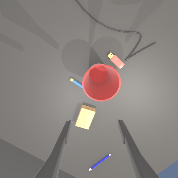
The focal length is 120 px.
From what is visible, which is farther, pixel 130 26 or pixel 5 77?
pixel 5 77

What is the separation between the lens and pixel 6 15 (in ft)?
0.95

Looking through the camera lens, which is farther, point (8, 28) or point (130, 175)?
point (130, 175)

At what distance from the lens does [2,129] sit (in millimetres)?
403

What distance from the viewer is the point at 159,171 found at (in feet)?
1.54

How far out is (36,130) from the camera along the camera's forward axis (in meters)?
0.41

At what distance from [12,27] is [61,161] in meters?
0.46

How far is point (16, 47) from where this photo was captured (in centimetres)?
31.4

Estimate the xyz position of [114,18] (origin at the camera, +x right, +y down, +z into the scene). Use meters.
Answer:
(0.061, -0.168, 0.291)

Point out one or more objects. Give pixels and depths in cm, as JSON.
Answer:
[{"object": "cup", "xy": [101, 82], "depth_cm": 33.8}, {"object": "block", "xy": [85, 117], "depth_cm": 36.1}, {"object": "plug", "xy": [116, 60], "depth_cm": 31.5}, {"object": "pen", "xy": [76, 83], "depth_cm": 33.8}]

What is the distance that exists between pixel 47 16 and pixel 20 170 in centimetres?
57.7

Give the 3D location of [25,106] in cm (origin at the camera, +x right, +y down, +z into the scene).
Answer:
(-19.7, 5.5, 37.4)

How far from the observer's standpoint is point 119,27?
29.8cm

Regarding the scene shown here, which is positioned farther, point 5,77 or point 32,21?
point 5,77

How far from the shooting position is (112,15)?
289 millimetres

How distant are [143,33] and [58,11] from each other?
211 mm

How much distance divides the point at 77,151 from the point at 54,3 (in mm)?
451

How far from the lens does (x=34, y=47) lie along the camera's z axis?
1.031ft
